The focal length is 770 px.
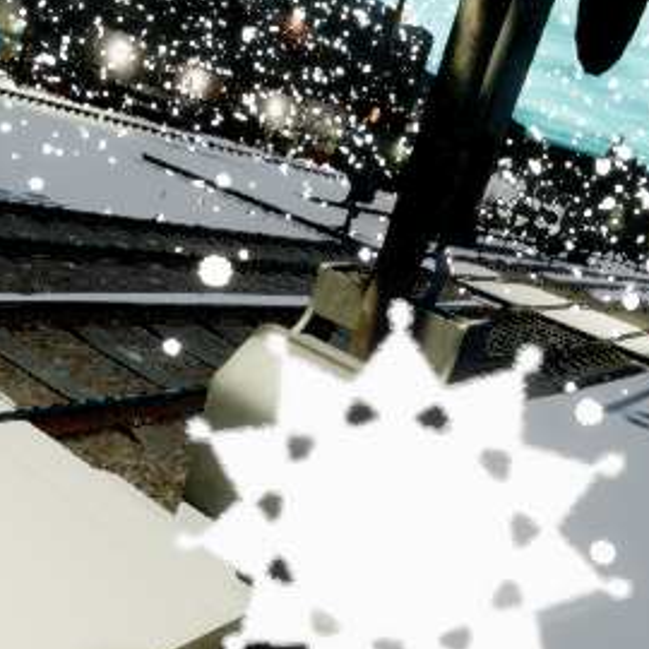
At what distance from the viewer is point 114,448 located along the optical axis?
5839 mm

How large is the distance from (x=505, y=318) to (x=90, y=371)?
11.9 meters

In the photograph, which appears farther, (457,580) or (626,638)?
(626,638)

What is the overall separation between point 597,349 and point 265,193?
13.8m

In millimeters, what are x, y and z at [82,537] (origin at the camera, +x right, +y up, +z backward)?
(-1327, -1191, -4313)

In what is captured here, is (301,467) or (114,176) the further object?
(114,176)

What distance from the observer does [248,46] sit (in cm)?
6095

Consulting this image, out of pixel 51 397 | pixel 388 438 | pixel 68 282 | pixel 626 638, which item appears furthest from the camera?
pixel 68 282

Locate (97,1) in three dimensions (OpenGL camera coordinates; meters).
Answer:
(-13.87, 19.89, -50.08)

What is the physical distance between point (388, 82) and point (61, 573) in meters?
19.6

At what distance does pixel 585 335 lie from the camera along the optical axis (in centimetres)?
1825

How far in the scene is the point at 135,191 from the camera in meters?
19.8

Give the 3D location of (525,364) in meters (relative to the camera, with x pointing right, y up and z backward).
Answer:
(0.06, -0.01, -0.23)

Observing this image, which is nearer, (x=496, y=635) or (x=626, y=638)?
(x=496, y=635)

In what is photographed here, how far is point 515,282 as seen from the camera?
2374 centimetres

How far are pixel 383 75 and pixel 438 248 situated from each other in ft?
63.7

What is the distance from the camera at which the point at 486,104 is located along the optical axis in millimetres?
3144

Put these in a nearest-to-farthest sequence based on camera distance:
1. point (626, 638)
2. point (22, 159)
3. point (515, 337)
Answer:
point (626, 638) < point (515, 337) < point (22, 159)

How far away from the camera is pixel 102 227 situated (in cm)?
1351

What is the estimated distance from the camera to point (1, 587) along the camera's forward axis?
3.75m

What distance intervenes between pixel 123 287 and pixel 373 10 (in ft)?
218

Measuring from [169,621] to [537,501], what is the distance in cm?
395

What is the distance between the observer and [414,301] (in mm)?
3288
